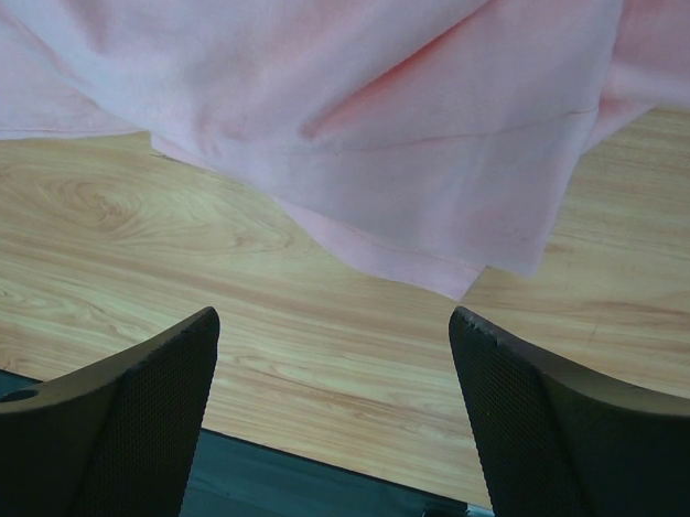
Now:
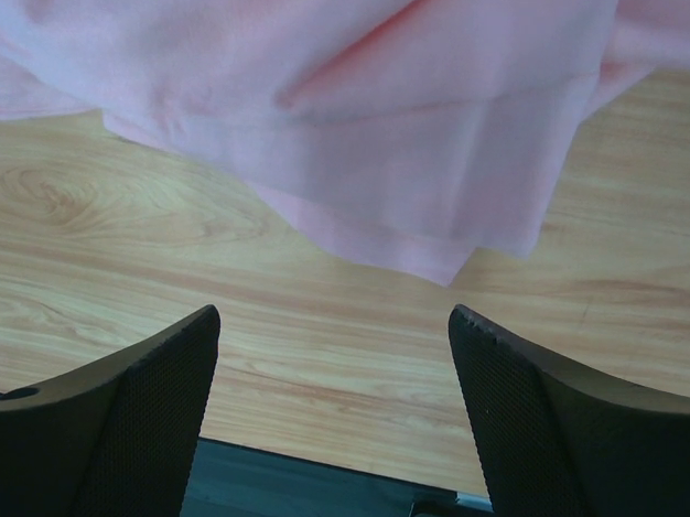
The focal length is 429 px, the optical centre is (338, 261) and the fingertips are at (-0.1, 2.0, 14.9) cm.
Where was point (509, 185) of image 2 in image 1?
[515, 209]
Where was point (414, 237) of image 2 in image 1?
[427, 254]
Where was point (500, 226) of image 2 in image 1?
[507, 247]
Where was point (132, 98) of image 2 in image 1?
[177, 123]
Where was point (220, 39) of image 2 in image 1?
[256, 75]
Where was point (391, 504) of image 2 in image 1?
[403, 512]
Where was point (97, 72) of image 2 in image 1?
[149, 100]
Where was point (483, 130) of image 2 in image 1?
[489, 159]
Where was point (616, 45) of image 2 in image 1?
[614, 84]
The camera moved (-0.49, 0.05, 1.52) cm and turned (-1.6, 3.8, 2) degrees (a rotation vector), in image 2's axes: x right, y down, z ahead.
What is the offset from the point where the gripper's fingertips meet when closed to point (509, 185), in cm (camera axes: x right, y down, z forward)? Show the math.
Same point in image 1: (515, 209)
Lens distortion: small
Corrected for the turn = (515, 209) rotated by (1.6, -3.8, -2) degrees = (481, 193)
Disparity in x = 481 - 509 = -28 px
Pixels from centre = 481 - 338 = 143 px
Depth = (focal length * move right - pixels from centre * move ahead) / disparity = (429 * (-0.49) - 143 * 1.52) / (-28) = (-210.21 - 217.36) / (-28) = -427.57 / (-28) = 15.3 cm
Right of the camera = (x - centre x) * depth / focal length = (509 - 338) * 15.3 / 429 = 6.1 cm
Down from the camera = (y - centre y) * depth / focal length = (185 - 261) * 15.3 / 429 = -2.7 cm
From the fingertips = (right, down, depth) - fingertips = (6.1, -2.7, 15.3) - (-0.1, 2.0, 14.9) = (6.2, -4.7, 0.4) cm
Between the fingers? no
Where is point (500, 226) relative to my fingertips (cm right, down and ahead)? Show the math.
Same point in image 1: (507, 247)
Lens distortion: small
Corrected for the turn = (507, 247) rotated by (1.6, -3.8, -2) degrees = (474, 230)
Disparity in x = 474 - 500 = -26 px
Pixels from centre = 474 - 338 = 136 px
Depth = (focal length * move right - pixels from centre * move ahead) / disparity = (429 * (-0.49) - 136 * 1.52) / (-26) = (-210.21 - 206.72) / (-26) = -416.93 / (-26) = 16.0 cm
Right of the camera = (x - centre x) * depth / focal length = (500 - 338) * 16.0 / 429 = 6.0 cm
Down from the camera = (y - centre y) * depth / focal length = (226 - 261) * 16.0 / 429 = -1.3 cm
From the fingertips = (right, down, depth) - fingertips = (6.0, -1.3, 16.0) - (-0.1, 2.0, 14.9) = (6.1, -3.3, 1.1) cm
Between the fingers? no
